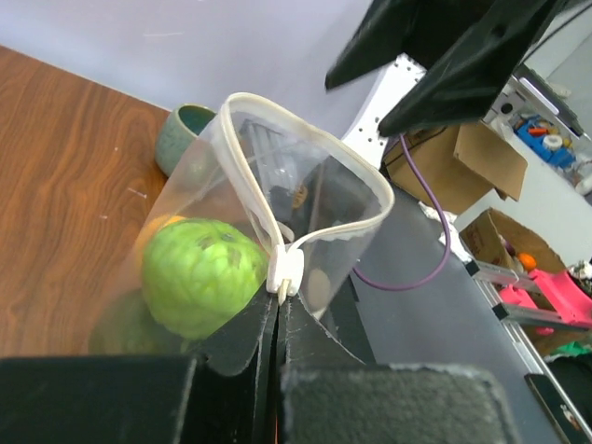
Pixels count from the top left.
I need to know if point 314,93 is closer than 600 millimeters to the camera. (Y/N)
N
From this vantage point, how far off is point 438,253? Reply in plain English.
Maybe 796 millimeters.
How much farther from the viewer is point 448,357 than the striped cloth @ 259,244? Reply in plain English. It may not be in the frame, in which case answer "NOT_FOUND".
NOT_FOUND
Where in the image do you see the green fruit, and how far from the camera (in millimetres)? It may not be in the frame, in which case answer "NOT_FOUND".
203,276, 177 millimeters
